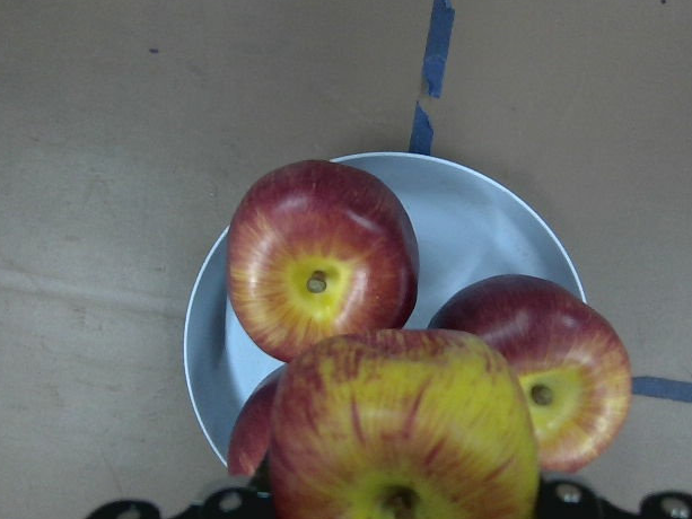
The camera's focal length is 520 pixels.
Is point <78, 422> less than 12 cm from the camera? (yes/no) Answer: No
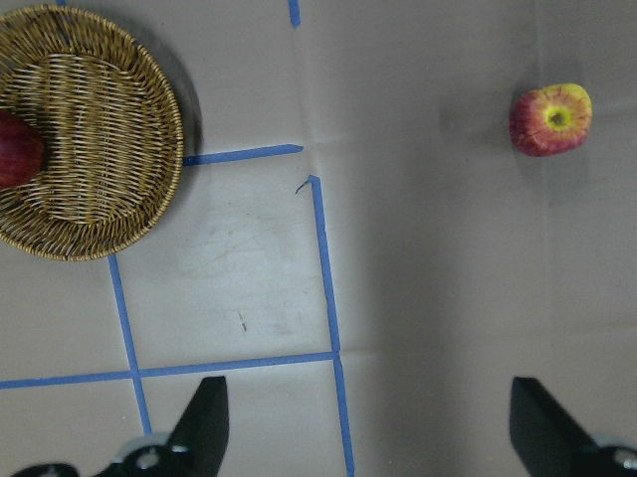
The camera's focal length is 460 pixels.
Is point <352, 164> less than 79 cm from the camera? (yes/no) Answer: Yes
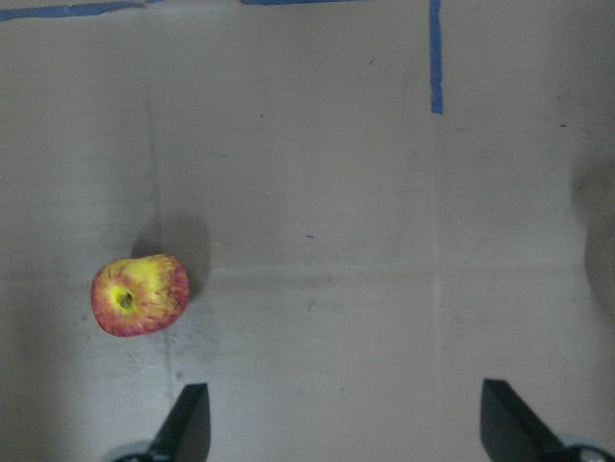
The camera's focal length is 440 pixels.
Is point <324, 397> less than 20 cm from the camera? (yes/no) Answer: No
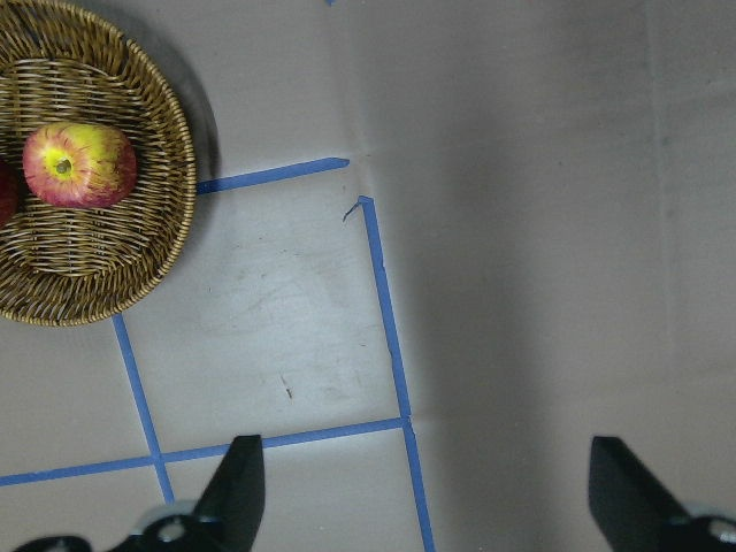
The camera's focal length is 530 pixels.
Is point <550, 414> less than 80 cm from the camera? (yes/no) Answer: Yes
